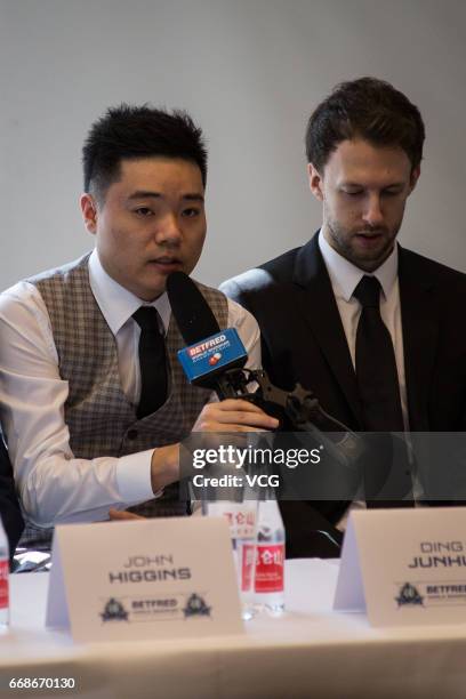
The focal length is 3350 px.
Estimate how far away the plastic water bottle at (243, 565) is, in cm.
343.5
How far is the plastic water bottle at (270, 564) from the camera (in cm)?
342.7
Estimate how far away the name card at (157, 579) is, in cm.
335.6
